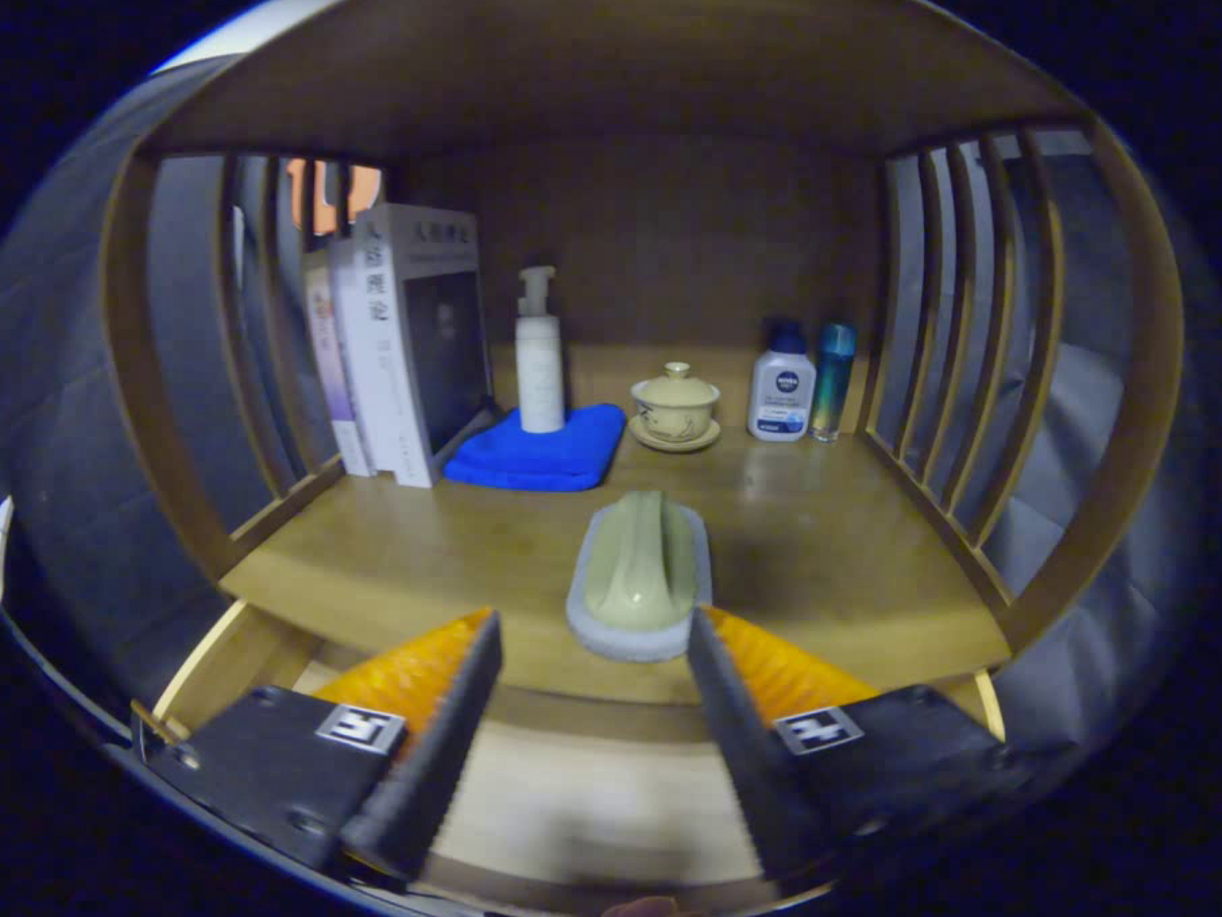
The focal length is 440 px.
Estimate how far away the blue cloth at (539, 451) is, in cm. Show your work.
Real size: about 14.5 cm
Opposite edges: (451, 458), (615, 445)
Apparent size = sqrt((615 - 451)^2 + (458 - 445)^2) = 165 px
Distance from the camera = focal length * real size / apparent size = 440 * 14.5 / 165 = 38.7 cm
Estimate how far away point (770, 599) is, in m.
0.220
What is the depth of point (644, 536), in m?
0.205
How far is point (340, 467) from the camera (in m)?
0.363
